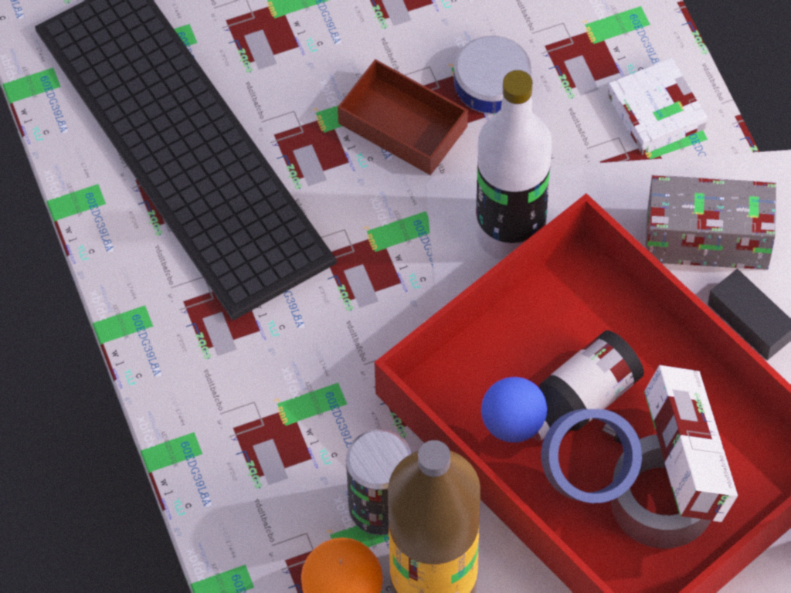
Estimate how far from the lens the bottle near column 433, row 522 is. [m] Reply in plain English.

Depth: 2.89 metres.

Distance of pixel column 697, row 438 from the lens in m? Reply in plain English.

The camera is 3.08 metres from pixel column 697, row 438.

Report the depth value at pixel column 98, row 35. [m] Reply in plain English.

Estimated at 3.42 metres.

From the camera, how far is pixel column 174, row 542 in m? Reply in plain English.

Its depth is about 3.15 metres.

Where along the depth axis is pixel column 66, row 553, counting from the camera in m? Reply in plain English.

Maybe 4.08 metres.

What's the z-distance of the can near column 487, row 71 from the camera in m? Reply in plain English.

Its depth is about 3.37 metres.

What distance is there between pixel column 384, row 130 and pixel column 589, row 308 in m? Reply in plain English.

About 0.31 metres.

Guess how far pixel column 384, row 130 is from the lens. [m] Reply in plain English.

Approximately 3.37 metres.

